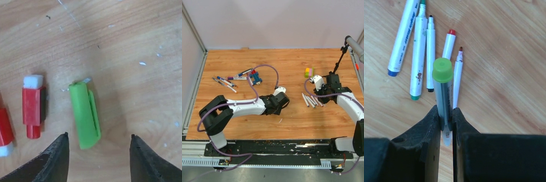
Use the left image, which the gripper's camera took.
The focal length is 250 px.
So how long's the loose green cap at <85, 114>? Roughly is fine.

Roughly 4 centimeters

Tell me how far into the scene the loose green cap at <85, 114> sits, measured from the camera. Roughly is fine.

Roughly 15 centimeters

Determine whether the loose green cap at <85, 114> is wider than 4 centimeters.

No

